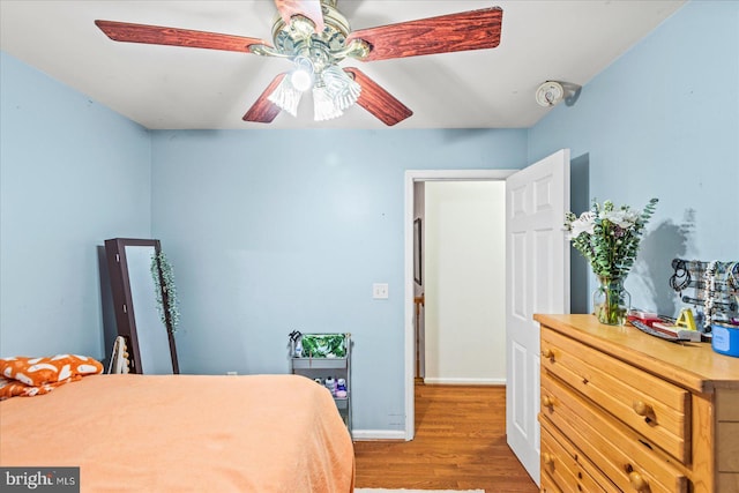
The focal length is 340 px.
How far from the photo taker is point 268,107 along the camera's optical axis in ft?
5.66

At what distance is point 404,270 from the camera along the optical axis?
266 cm

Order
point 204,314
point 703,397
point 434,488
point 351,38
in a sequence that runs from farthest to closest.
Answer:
point 204,314, point 434,488, point 351,38, point 703,397

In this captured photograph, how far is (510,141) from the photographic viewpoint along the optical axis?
2.66 metres

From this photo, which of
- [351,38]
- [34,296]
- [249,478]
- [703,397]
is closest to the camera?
[703,397]

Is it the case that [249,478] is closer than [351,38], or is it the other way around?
[249,478]

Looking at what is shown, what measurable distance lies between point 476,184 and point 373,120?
5.53 ft

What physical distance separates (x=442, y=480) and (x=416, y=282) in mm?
2015

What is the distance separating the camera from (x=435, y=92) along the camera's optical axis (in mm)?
2062

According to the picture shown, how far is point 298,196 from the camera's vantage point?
2.69m

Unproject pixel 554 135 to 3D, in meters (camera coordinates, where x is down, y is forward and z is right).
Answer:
(-0.73, 2.26, 1.23)

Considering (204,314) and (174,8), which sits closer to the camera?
(174,8)

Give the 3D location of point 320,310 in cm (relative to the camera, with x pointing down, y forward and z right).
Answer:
(50, 268, -39)

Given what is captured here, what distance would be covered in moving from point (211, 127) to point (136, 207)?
32.5 inches

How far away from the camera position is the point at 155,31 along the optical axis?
109 centimetres

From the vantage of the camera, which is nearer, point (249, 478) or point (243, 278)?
point (249, 478)

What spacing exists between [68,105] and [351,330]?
2281mm

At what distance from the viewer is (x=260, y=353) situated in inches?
106

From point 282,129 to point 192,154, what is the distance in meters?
0.74

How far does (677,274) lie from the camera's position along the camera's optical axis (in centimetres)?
128

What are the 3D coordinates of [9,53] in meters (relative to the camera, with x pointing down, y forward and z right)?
(-0.92, 1.64, -1.72)

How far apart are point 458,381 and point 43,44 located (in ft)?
13.3

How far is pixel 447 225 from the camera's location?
375 cm
